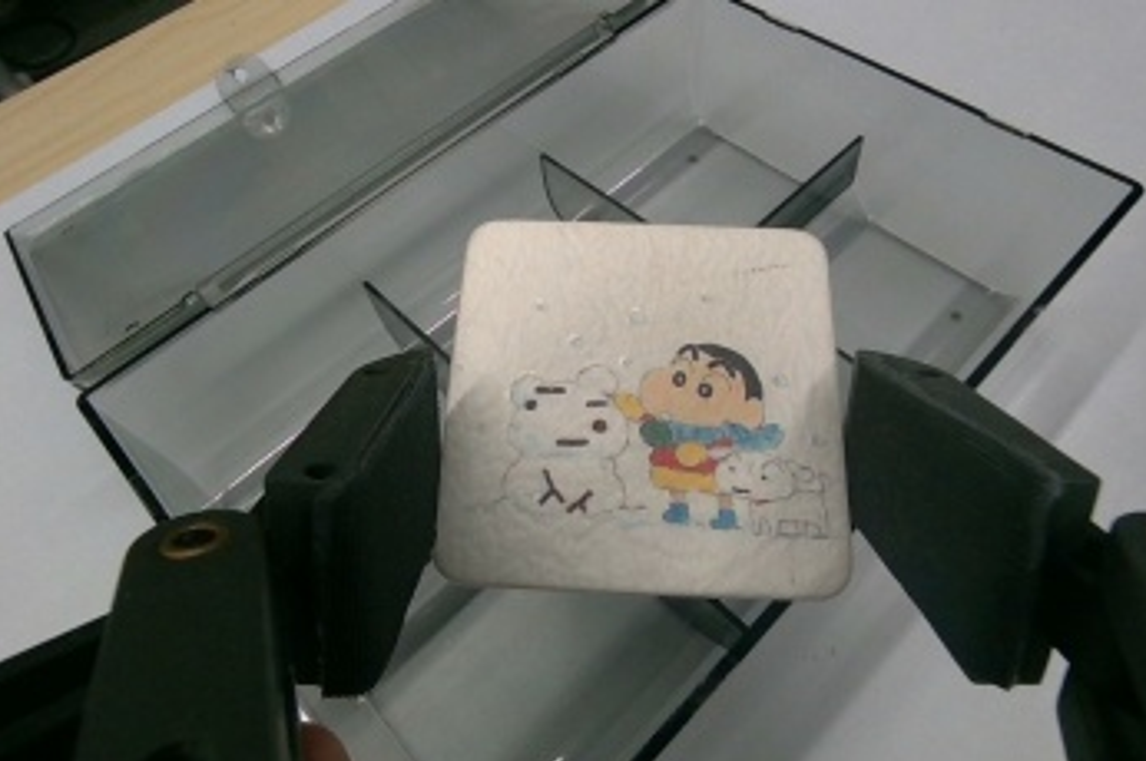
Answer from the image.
The real-world distance between the square cartoon card at (644, 478) and the lid at (167, 236) is approximately 20 cm.
Of the two, the square cartoon card and the lid, the one nearest the camera is the square cartoon card.
The true width of the square cartoon card is 5 cm.
